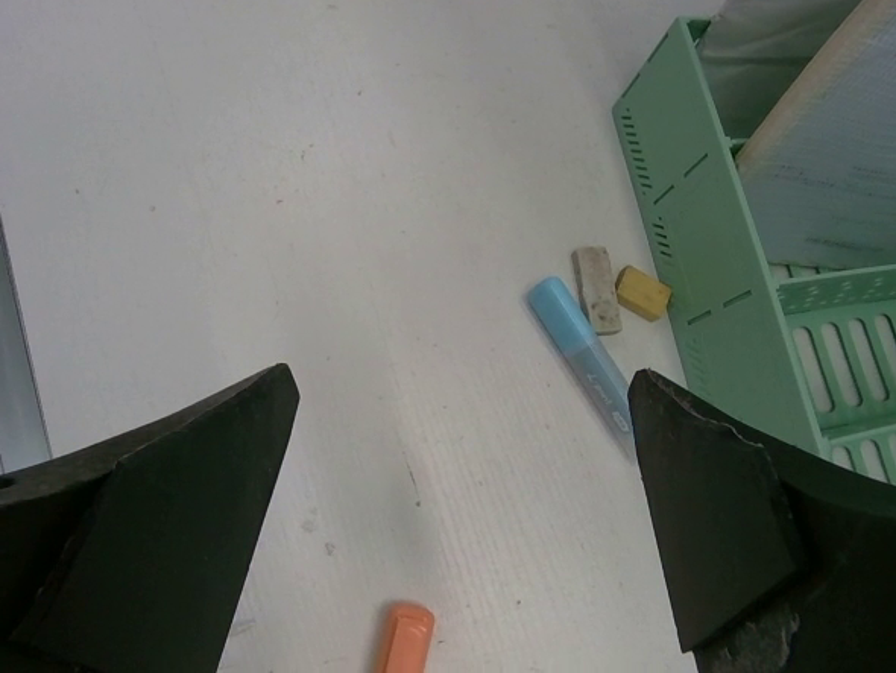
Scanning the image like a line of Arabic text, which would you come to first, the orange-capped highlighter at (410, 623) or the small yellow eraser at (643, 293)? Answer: the small yellow eraser
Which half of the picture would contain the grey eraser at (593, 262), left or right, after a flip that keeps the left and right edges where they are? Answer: right
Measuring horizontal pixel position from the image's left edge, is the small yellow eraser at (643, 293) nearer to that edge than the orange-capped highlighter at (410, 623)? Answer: no
